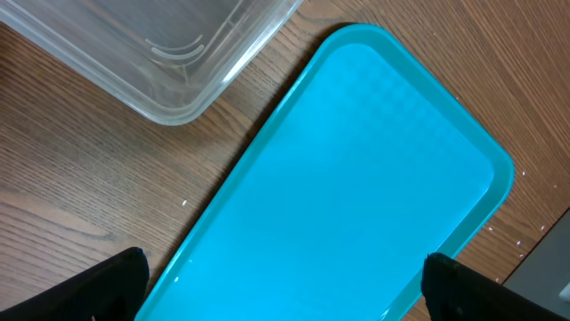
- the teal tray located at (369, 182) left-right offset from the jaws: right by 91 mm
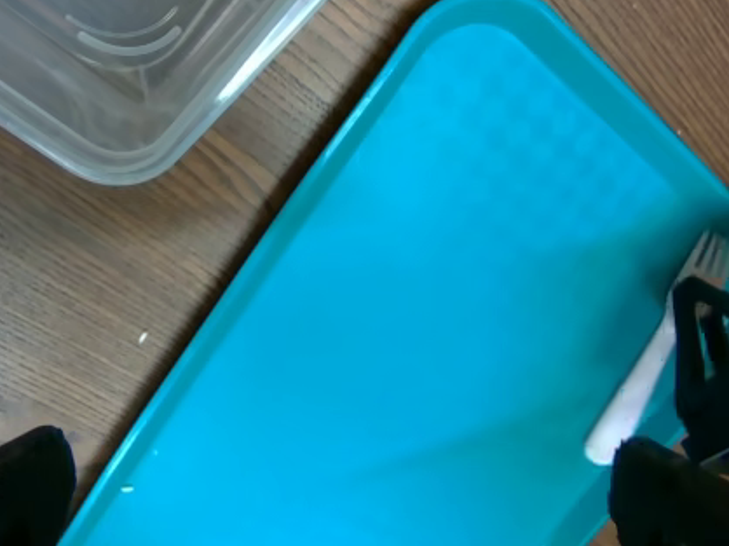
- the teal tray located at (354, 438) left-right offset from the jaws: right by 7 mm
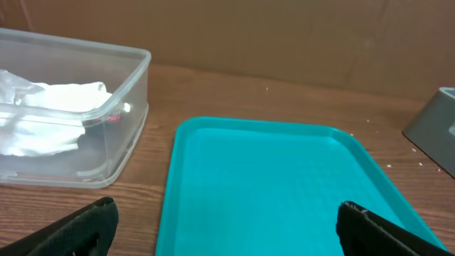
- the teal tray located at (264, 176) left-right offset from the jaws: right by 50 mm
